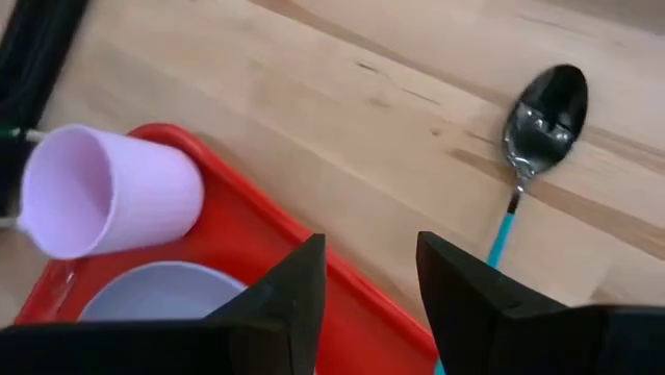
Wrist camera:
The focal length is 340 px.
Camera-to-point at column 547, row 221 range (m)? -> 0.206 m
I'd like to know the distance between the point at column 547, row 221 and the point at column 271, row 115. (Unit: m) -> 0.215 m
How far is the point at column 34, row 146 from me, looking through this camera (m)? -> 0.371 m
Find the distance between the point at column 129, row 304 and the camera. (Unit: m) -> 0.289 m
